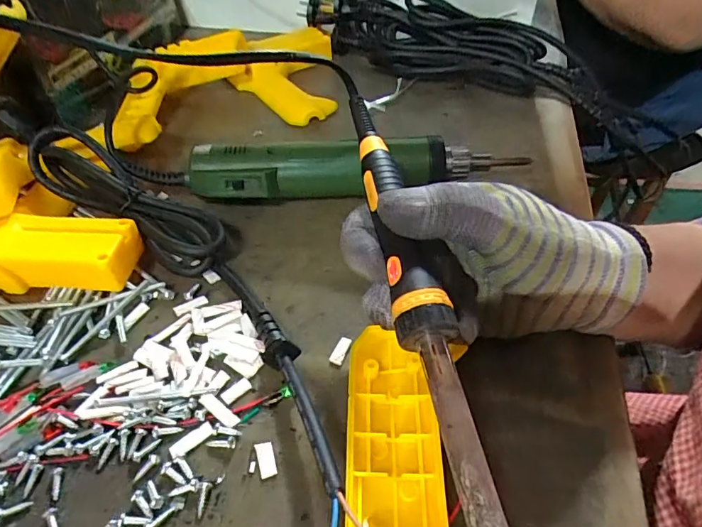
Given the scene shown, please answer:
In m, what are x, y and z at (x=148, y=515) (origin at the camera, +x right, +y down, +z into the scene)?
(-0.088, 0.110, 0.198)

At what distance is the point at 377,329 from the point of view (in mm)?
219

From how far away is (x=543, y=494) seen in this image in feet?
0.68

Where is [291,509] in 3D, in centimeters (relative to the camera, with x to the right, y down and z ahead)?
(-2.6, 10.8, 20.0)

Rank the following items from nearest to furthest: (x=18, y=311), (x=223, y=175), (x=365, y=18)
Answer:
(x=18, y=311), (x=223, y=175), (x=365, y=18)

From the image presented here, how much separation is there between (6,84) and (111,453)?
1.052 feet

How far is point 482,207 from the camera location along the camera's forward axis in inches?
7.71

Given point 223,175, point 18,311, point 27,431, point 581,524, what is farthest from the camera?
point 223,175

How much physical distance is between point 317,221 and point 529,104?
10.45 inches

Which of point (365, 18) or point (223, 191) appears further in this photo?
point (365, 18)

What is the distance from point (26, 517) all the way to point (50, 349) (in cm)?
8.3

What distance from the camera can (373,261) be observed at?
0.20 metres

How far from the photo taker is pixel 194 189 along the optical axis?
1.071 ft

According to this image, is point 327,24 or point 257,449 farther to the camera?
point 327,24

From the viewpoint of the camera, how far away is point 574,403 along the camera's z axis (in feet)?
0.77

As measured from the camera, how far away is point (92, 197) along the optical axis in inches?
12.48

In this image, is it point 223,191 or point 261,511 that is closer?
point 261,511

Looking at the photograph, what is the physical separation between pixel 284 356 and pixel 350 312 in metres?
0.06

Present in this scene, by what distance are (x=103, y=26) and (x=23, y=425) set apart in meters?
0.39

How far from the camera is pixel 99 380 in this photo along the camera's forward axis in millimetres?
242

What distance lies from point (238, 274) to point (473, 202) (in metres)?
0.17

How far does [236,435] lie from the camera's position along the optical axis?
8.77 inches

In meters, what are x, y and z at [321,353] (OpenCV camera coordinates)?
(-0.017, 0.050, 0.255)
